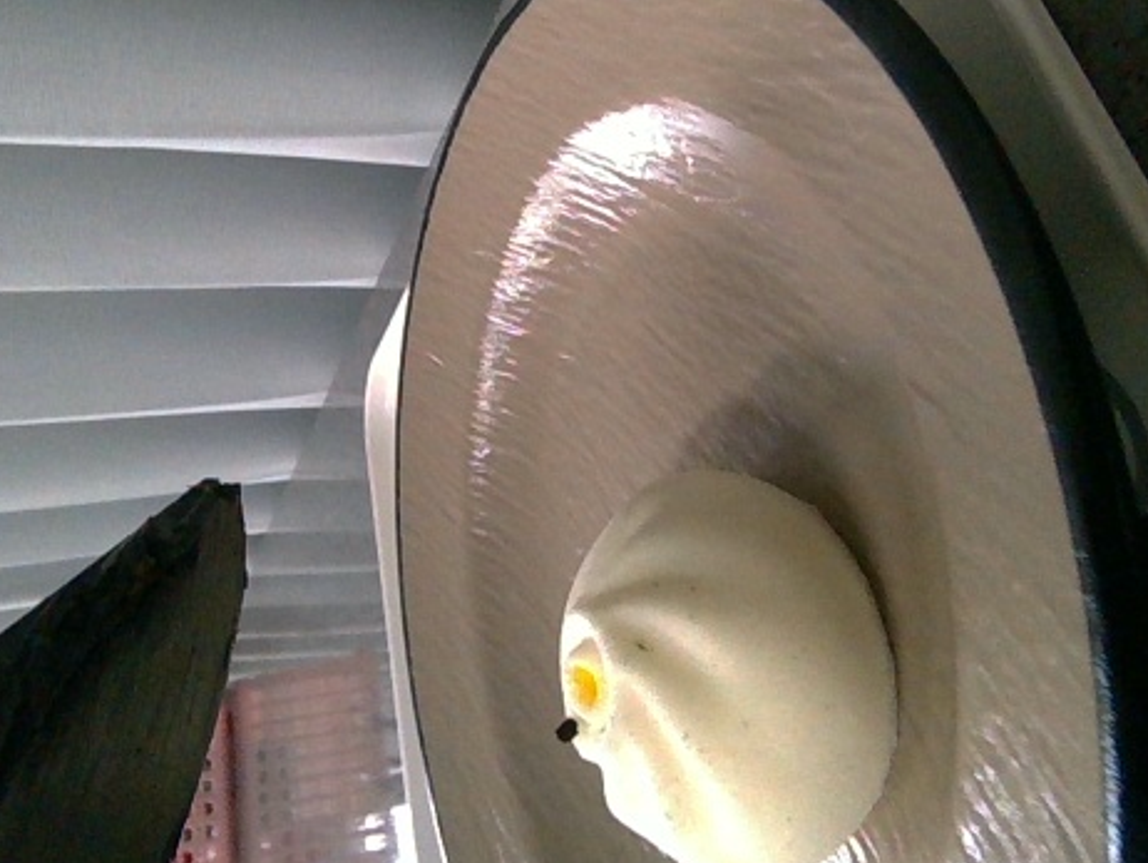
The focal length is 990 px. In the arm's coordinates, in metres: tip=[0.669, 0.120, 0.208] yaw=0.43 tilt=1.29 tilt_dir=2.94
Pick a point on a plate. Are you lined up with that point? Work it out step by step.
Plate: at (734, 237)
Spot straight below the gripper: (1138, 489)
Offset right in the picture ≈ -0.056 m
Offset up in the picture ≈ 0.037 m
Picture right, in the arm's axes = (cos(yaw), sin(yaw)) = (cos(0.43), sin(0.43)) = (0.909, 0.417)
Picture up, in the arm's axes = (-sin(yaw), cos(yaw)) = (-0.417, 0.909)
Move = offset right · picture right + offset up · picture up = -0.056 · (0.909, 0.417) + 0.037 · (-0.417, 0.909) = (-0.066, 0.010) m
Target = tip + move = (0.669, 0.120) + (-0.066, 0.010) = (0.603, 0.130) m
Length of the move = √((-0.066)² + 0.010²) = 0.067 m
Lined up (within 0.02 m)? 0.067 ≥ 0.02, so no
